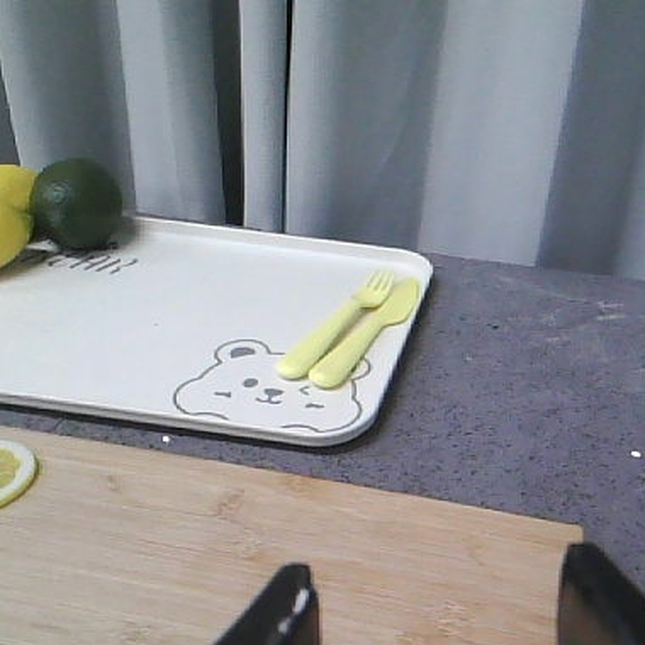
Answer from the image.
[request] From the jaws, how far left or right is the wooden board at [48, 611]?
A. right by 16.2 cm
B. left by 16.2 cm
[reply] B.
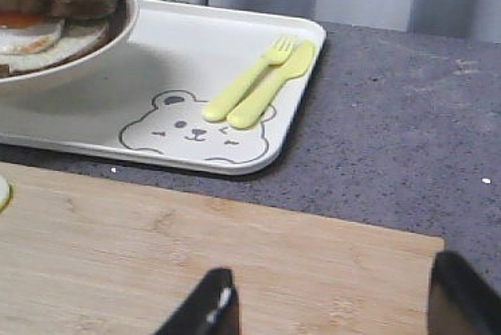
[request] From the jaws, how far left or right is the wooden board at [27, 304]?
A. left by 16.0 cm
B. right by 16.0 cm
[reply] A.
